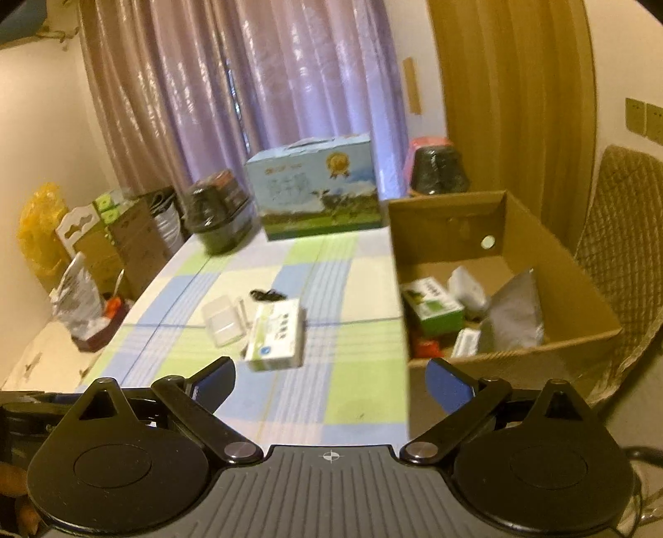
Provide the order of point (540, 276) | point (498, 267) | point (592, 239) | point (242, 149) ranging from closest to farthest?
point (540, 276) < point (498, 267) < point (592, 239) < point (242, 149)

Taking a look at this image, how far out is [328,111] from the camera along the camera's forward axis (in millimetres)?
1353

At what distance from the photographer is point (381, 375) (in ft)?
1.23

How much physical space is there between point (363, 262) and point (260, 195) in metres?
0.28

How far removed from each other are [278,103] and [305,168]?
1.03m

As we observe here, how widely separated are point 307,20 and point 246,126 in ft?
2.12

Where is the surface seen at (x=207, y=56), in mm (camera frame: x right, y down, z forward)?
(-631, -1181, 1179)

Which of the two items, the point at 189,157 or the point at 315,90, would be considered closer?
the point at 315,90

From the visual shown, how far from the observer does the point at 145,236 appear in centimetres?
131.3

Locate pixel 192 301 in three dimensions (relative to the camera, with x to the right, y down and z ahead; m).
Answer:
(-0.282, 0.030, 0.592)

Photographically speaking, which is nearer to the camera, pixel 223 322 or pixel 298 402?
pixel 298 402

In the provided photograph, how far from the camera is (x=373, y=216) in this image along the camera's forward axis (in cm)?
65.9

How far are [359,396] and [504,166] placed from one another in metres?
0.72

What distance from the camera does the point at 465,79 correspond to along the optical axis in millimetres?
581

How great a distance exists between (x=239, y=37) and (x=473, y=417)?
175.3 cm

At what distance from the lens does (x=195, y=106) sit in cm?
135.4

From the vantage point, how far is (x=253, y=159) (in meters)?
0.63

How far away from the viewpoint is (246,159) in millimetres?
1501

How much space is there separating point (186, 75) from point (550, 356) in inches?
72.50

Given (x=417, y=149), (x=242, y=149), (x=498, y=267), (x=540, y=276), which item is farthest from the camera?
(x=242, y=149)

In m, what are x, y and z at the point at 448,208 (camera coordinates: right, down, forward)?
(0.192, -0.127, 0.468)

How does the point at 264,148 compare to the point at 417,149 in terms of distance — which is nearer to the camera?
the point at 417,149

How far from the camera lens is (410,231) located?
50.4 cm
